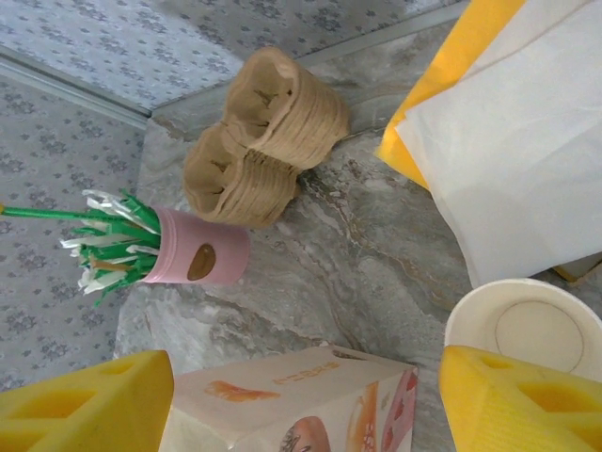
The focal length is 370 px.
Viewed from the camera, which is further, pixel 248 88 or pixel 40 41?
pixel 40 41

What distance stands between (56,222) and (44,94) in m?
0.255

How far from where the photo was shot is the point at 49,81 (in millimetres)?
709

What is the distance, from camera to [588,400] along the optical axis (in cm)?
6.5

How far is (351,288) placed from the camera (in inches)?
18.34

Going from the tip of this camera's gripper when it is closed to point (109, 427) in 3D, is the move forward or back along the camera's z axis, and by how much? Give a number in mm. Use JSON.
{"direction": "back", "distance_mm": 27}

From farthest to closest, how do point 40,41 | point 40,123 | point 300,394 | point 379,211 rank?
1. point 40,123
2. point 40,41
3. point 379,211
4. point 300,394

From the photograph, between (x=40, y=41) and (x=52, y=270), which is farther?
(x=52, y=270)

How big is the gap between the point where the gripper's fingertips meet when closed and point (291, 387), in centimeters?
21.1

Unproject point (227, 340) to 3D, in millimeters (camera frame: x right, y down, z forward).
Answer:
(-119, 181, 582)

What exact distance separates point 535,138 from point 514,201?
60 millimetres

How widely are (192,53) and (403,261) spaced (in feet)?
1.615

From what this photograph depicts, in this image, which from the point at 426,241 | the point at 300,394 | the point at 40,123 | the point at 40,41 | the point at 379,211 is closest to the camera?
the point at 300,394

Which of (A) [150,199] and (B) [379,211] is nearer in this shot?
(B) [379,211]

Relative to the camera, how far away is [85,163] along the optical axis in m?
0.783

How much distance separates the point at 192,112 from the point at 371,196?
0.451 meters

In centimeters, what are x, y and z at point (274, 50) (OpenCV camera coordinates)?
(-3.2, -19.8, 41.2)

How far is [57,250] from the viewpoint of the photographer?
73.8 centimetres

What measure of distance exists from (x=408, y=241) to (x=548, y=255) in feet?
0.525

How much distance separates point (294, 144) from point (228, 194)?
0.096m

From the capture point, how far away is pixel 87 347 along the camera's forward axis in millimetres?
781

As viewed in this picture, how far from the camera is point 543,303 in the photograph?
29.8cm

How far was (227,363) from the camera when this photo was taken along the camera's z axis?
1.884 feet

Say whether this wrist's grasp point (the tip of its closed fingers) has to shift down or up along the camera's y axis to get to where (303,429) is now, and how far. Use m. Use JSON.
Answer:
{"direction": "down", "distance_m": 0.095}

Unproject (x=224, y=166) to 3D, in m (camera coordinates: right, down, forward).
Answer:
(-0.105, -0.081, 0.494)

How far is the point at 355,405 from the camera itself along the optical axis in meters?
0.288

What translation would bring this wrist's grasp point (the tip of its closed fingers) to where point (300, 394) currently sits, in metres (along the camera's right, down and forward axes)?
(-0.002, 0.089, 0.178)
